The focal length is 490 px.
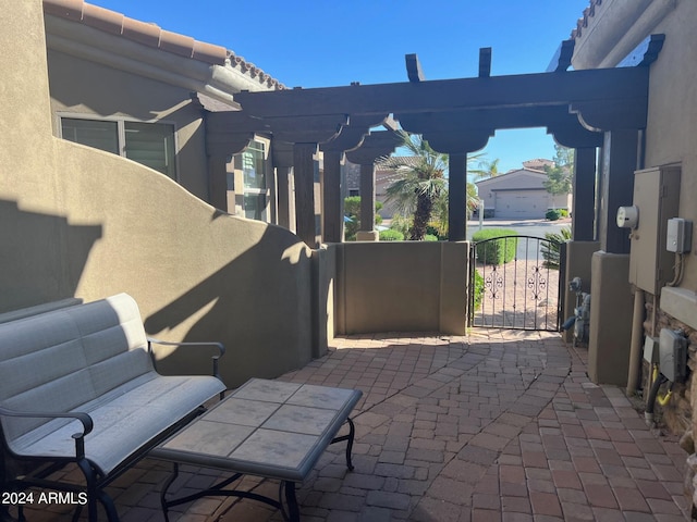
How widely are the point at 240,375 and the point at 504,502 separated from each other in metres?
2.94

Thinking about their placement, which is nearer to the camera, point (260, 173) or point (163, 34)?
point (163, 34)

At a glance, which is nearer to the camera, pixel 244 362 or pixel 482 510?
pixel 482 510

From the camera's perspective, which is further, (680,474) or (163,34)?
(163,34)

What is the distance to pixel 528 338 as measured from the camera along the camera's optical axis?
22.6ft

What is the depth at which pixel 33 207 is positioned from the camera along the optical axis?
3.42 meters

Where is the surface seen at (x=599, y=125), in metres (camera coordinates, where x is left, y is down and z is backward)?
(-2.62, -1.42, -5.09)

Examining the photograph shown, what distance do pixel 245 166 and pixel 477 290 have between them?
4999mm

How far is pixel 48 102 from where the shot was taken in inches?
141

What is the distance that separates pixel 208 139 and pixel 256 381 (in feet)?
15.3

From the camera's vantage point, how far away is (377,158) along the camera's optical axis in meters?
9.03

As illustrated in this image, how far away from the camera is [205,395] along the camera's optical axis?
347cm

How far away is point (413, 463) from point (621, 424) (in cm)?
193

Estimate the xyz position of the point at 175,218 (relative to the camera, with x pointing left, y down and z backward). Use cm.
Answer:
(156, -39, -439)

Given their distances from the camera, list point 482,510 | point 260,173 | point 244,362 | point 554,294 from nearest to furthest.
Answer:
point 482,510
point 244,362
point 260,173
point 554,294

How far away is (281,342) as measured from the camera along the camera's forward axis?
17.9 ft

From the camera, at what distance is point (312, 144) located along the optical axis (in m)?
6.05

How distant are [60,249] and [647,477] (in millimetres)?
4448

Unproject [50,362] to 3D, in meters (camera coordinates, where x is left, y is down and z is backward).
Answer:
(1.84, 0.63, -3.01)

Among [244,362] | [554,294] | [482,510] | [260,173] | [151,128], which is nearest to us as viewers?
[482,510]

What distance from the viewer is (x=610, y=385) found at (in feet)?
16.3

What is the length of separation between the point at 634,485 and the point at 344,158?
19.1 ft

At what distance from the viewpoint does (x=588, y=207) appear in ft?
21.6
